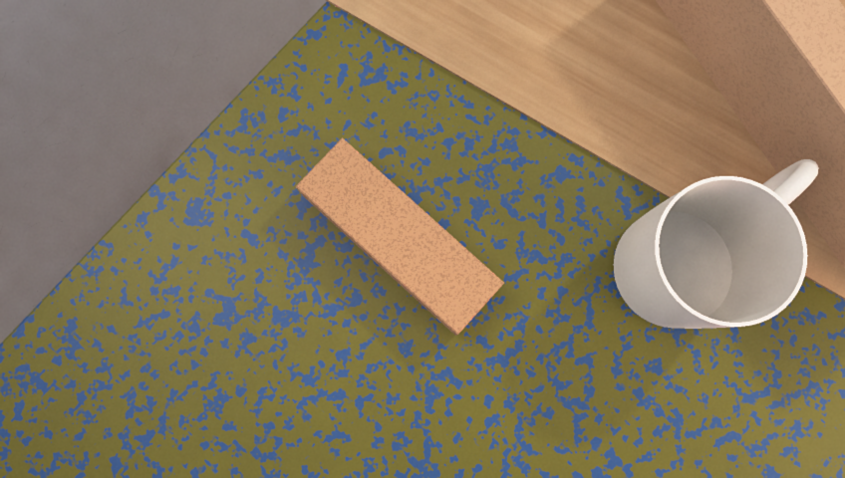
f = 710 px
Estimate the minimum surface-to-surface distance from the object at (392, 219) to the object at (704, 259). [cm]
6.7 centimeters

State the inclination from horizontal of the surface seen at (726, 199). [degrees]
90 deg

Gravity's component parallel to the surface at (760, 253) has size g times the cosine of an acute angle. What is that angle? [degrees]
1 deg

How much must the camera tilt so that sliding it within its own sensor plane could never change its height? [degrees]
9 deg

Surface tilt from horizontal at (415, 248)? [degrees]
0 deg

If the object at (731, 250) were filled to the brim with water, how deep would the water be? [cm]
7.7 centimeters

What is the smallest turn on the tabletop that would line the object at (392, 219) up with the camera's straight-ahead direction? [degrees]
47 deg

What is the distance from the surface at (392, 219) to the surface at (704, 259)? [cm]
18.5 centimeters

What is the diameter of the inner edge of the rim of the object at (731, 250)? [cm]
6.9 centimeters

